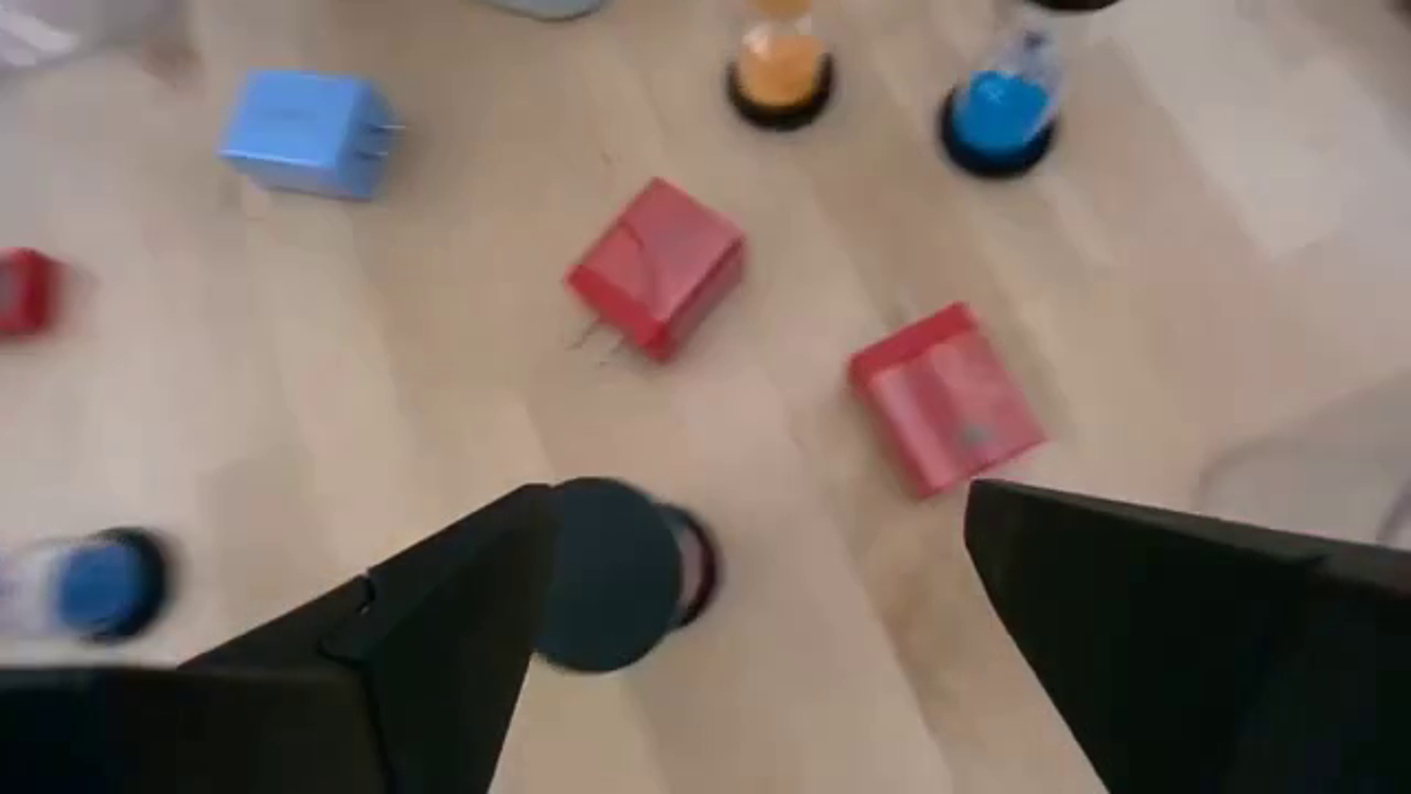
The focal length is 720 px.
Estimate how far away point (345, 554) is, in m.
0.282
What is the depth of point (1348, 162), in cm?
27.0
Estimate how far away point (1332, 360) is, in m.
0.254
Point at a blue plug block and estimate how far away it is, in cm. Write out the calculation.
Location: (311, 133)
Edge pixels: (302, 190), (318, 76)
Size in the image = √((318 − 302)² + (190 − 76)²) = 115 px
True size ≈ 4.8 cm
Distance = focal length × true size ÷ size in the image = 720 × 4.8 ÷ 115 = 30.1 cm
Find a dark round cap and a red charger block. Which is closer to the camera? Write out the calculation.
Dark round cap: at (614, 585), depth ≈ 17.0 cm
Red charger block: at (658, 267), depth ≈ 26.6 cm
Depths: 17.0 < 26.6
Closer: dark round cap
